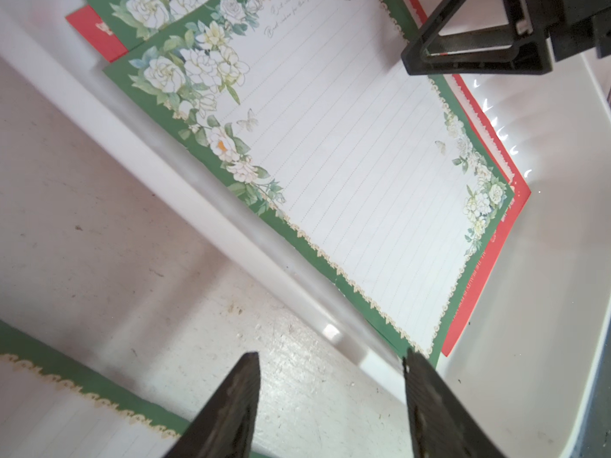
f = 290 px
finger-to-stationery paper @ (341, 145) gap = 13 cm.
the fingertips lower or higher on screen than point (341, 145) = Lower.
